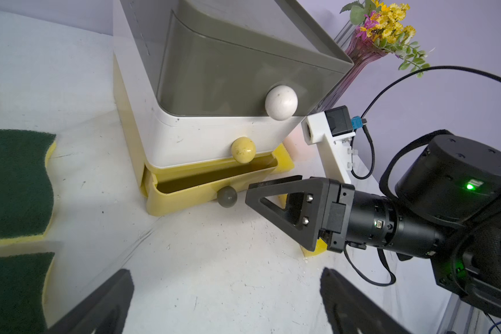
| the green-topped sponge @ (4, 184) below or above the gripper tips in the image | Above |
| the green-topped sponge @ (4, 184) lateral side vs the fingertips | Left |
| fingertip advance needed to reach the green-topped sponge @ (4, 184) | 9.6 cm |
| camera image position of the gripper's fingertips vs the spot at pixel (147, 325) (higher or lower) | Higher |
